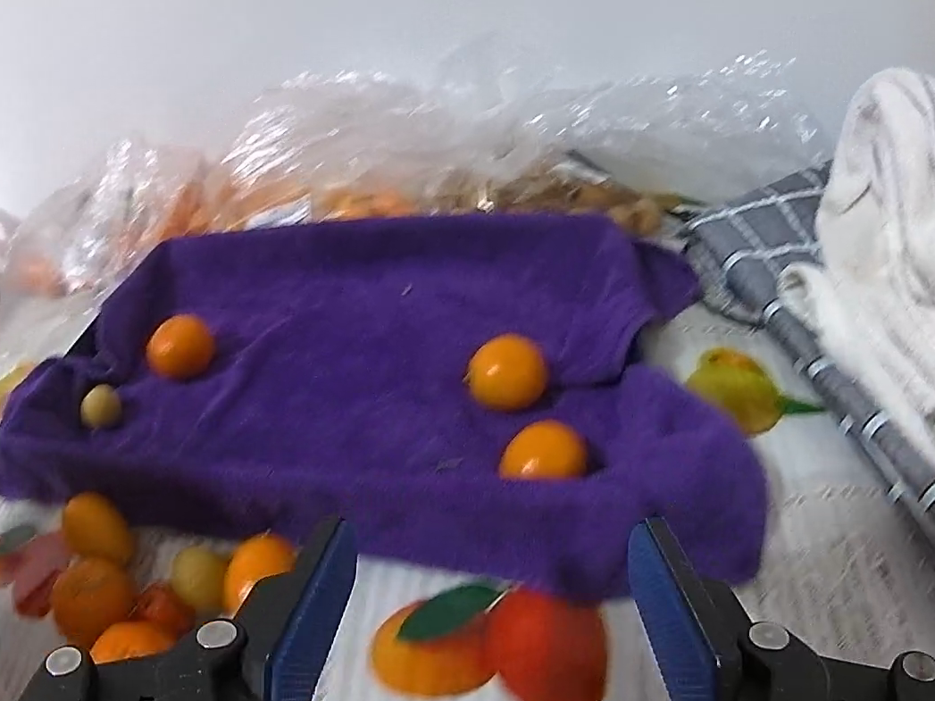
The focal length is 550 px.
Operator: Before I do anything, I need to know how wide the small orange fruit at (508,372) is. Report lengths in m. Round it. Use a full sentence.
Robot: The small orange fruit at (508,372) has a width of 0.04 metres.
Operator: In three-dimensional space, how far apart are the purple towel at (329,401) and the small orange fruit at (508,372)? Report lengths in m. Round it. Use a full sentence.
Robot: distance from the purple towel at (329,401) to the small orange fruit at (508,372) is roughly 0.09 metres
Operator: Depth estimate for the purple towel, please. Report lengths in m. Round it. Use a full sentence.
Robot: As far as I can tell, the purple towel is 0.27 metres from the camera.
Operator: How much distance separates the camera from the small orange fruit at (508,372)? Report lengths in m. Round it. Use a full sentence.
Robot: As far as I can tell, the small orange fruit at (508,372) is 0.24 metres from the camera.
